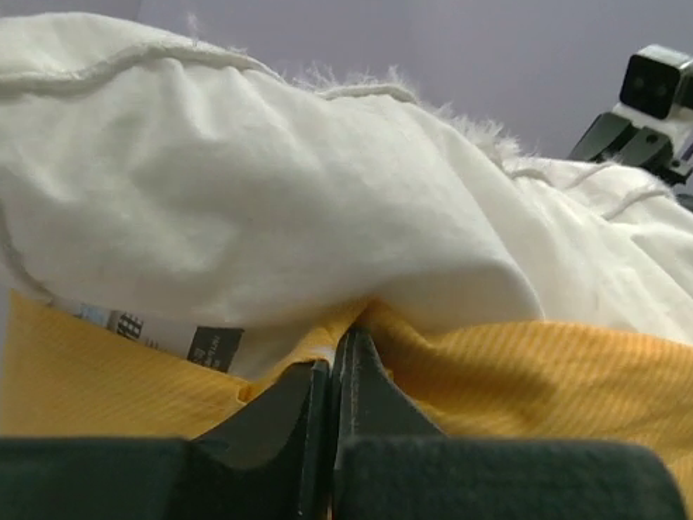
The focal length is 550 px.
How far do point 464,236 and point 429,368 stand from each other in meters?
0.03

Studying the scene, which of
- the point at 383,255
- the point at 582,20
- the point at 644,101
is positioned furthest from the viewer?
the point at 582,20

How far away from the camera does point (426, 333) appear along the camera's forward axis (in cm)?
13.9

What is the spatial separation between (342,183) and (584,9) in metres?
0.76

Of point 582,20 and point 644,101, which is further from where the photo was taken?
point 582,20

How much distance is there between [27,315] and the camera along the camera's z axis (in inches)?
5.88

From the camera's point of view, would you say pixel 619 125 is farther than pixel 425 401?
Yes

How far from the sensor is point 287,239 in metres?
0.13

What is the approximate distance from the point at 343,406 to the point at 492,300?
60 mm

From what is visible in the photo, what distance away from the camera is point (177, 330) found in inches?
5.52

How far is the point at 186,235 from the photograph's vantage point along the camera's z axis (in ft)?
0.44

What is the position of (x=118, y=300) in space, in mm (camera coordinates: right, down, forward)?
(-56, 10, 138)

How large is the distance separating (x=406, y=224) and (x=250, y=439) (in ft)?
0.23

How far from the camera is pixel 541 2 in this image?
749 mm

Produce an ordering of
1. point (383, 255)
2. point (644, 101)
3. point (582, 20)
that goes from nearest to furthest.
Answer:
1. point (383, 255)
2. point (644, 101)
3. point (582, 20)

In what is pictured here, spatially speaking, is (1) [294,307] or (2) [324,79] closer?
(1) [294,307]

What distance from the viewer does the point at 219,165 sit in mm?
134

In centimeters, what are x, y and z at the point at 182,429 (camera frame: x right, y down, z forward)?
(-3.9, 4.0, 13.1)

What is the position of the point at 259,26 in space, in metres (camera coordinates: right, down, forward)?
(-0.125, -0.336, 0.802)

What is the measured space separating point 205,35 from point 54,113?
2.439 ft

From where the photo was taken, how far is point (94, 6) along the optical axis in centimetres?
71.0

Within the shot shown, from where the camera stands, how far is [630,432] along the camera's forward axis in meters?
0.13

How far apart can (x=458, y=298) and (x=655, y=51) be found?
353mm
